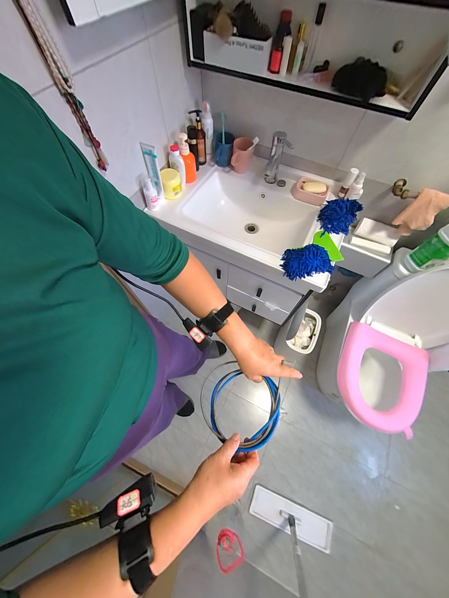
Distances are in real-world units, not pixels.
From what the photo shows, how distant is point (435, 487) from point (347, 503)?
1.477 ft

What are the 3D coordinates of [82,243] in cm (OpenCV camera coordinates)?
(-13.5, -5.3, 19.9)

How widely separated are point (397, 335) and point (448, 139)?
733 millimetres

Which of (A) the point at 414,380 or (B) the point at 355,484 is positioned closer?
(A) the point at 414,380

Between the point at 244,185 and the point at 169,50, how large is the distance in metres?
0.47

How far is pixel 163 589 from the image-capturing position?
46.9cm

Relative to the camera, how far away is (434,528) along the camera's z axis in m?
0.97

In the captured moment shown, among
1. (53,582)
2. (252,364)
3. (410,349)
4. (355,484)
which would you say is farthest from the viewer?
(355,484)

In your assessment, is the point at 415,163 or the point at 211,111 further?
the point at 211,111

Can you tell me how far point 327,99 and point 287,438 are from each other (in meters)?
1.43

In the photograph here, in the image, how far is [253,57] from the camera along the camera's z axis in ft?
2.06

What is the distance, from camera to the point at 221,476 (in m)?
0.30

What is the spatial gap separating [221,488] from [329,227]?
2.603 ft

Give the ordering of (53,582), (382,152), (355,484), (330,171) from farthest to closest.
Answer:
(355,484), (330,171), (382,152), (53,582)

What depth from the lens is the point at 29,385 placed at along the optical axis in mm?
162

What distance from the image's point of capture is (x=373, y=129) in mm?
629

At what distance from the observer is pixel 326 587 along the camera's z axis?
0.91 metres

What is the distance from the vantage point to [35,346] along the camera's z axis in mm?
165

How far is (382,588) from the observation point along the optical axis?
89.2cm

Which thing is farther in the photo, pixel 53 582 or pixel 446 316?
pixel 446 316

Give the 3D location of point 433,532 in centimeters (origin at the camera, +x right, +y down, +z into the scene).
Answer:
(97.0, 108.2, 97.0)

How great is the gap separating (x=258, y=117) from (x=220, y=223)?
0.41m

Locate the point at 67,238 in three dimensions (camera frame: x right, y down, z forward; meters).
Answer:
(-0.140, -0.054, 0.186)
